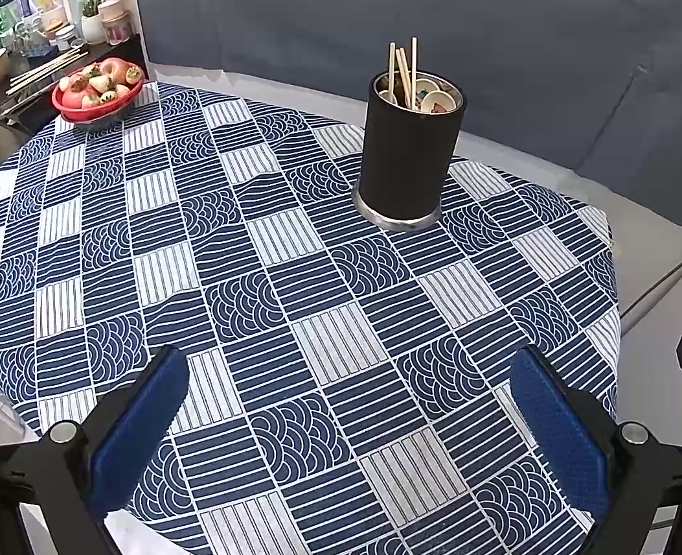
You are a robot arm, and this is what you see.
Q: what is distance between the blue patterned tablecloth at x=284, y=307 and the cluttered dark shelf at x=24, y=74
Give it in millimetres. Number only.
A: 998
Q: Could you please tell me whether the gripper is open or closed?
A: The gripper is open.
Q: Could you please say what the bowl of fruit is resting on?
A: The bowl of fruit is on the table covered with a patterned cloth.
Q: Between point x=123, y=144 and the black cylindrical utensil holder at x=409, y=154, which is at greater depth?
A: point x=123, y=144
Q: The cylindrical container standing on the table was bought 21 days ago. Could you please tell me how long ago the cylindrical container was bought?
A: 21 days ago
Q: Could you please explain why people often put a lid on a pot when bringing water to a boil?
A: A lid traps heat, so the water boils faster and uses less energy.
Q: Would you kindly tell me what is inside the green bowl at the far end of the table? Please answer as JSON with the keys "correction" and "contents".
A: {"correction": "The bowl is red, not green.", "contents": "red and pale round fruit"}
